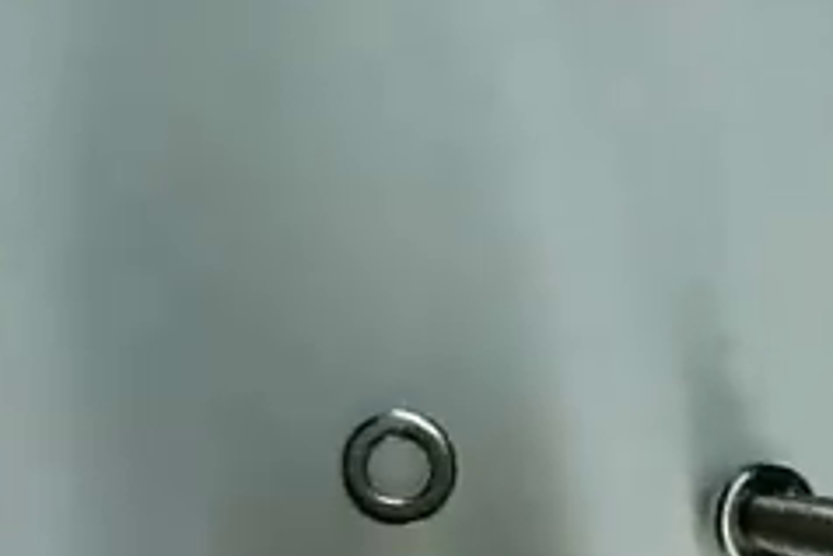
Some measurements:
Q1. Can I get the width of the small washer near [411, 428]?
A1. About 1.9 cm across.

